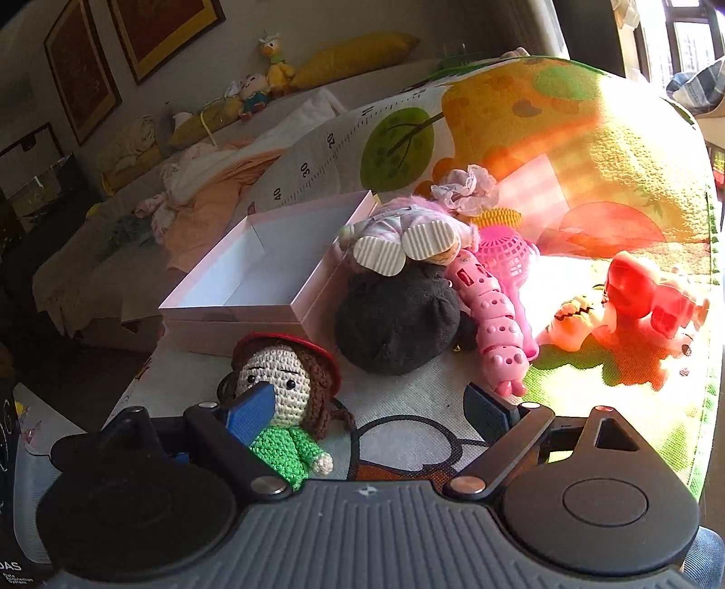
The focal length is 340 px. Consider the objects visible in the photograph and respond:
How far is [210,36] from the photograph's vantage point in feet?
3.362

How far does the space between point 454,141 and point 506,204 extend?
0.397 feet

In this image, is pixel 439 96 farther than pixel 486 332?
Yes

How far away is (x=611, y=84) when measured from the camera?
0.277 m

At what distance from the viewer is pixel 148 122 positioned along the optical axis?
4.233 ft

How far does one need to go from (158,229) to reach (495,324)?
4.022 ft

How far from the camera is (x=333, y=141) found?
0.593 metres

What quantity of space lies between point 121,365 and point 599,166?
1.848 metres

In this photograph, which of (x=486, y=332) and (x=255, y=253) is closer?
(x=486, y=332)

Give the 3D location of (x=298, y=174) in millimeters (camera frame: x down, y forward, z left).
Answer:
(-285, 683, 152)

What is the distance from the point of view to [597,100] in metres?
0.277

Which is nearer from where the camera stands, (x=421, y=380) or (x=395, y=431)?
(x=395, y=431)

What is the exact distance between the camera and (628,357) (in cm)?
18.7

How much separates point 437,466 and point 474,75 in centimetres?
52.7

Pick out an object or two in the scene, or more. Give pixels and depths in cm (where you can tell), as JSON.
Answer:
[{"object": "dark plush", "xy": [399, 317], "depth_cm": 21.2}, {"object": "pink caterpillar toy", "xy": [494, 326], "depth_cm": 21.9}, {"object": "pink box", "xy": [254, 326]}, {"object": "pink mesh toy", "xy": [503, 254]}, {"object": "doll", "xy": [281, 394]}]

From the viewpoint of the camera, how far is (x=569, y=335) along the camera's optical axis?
0.205 m

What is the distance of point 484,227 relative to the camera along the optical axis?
12.18 inches

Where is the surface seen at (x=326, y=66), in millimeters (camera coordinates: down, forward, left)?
(-799, 916, 140)
